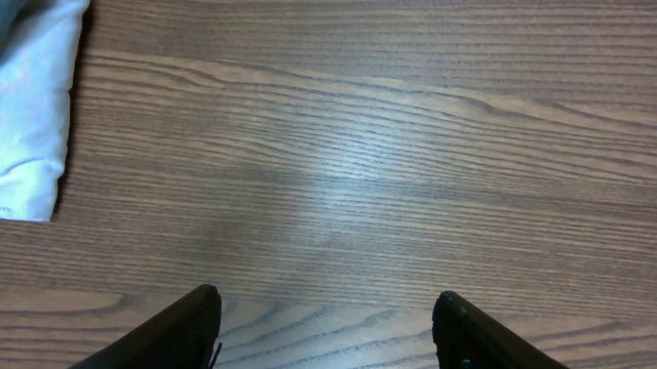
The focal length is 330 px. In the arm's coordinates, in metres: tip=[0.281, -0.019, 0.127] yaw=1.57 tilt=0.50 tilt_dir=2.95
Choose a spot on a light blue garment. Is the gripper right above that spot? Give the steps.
Light blue garment: at (37, 54)
Going straight down, the gripper lands at: (307, 241)
Gap right in the picture ≈ -0.152 m
Gap up in the picture ≈ 0.107 m
Picture right, in the arm's axes = (cos(yaw), sin(yaw)) = (cos(1.57), sin(1.57)) = (0.001, 1.000)
Picture up, in the arm's axes = (-sin(yaw), cos(yaw)) = (-1.000, 0.001)
Move = gap right · picture right + gap up · picture up = -0.152 · (0.001, 1.000) + 0.107 · (-1.000, 0.001) = (-0.107, -0.152) m
New position = tip + move = (0.281, -0.019) + (-0.107, -0.152) = (0.174, -0.171) m
Length of the move = √((-0.107)² + (-0.152)²) = 0.186 m
Lined up (within 0.02 m)? 0.186 ≥ 0.02, so no
